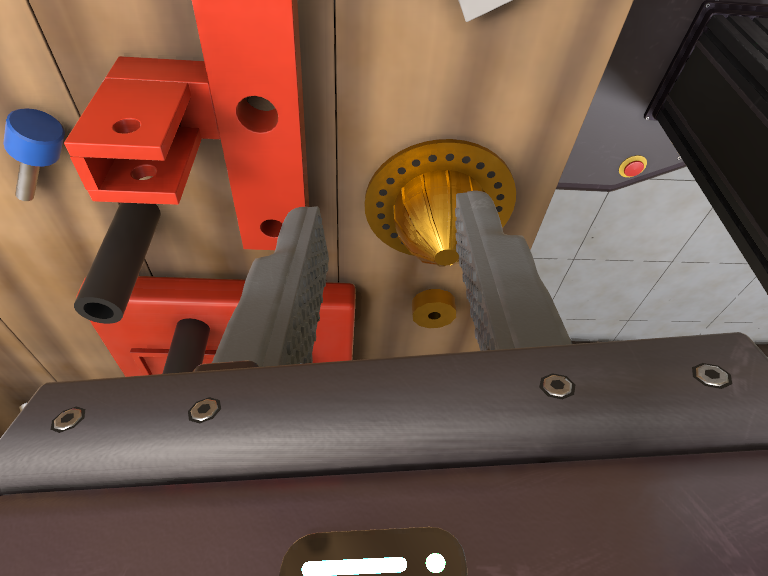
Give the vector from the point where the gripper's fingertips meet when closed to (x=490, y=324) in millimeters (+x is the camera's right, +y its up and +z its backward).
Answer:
(20, -27, 59)

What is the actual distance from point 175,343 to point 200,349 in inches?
0.59

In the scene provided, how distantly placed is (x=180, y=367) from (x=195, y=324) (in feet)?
0.10

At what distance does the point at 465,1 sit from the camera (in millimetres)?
186

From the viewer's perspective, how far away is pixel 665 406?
2.59 inches

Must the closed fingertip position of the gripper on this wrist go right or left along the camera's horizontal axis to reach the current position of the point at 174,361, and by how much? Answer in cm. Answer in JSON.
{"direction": "left", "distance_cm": 12.7}

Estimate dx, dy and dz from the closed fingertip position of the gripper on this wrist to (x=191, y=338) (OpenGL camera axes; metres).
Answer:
(-0.121, -0.051, -0.151)

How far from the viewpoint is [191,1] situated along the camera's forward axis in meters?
0.20

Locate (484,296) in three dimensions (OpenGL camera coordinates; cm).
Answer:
(2.2, -0.2, -11.1)

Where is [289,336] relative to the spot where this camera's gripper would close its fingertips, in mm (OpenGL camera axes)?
(-22, -30, 53)

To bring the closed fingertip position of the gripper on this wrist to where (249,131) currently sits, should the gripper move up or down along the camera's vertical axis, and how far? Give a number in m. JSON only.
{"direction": "up", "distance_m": 0.050}

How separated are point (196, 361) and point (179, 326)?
2.7cm

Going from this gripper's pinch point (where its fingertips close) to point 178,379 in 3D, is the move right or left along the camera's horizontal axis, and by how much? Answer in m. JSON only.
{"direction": "left", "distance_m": 0.034}

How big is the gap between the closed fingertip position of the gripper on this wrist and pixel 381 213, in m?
0.12

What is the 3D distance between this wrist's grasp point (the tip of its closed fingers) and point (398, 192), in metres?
0.11

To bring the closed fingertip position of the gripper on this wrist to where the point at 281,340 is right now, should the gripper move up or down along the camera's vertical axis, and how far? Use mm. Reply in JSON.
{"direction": "down", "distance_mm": 30}

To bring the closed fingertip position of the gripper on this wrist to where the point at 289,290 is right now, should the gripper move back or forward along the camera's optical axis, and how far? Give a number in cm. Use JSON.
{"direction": "back", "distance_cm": 4.2}

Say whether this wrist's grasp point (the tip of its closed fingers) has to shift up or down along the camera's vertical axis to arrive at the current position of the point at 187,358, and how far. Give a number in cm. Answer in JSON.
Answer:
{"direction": "down", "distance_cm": 6.2}

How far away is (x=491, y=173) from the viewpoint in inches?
10.33

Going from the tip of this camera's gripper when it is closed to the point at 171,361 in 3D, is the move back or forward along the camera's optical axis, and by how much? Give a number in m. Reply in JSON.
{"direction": "forward", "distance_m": 0.140}
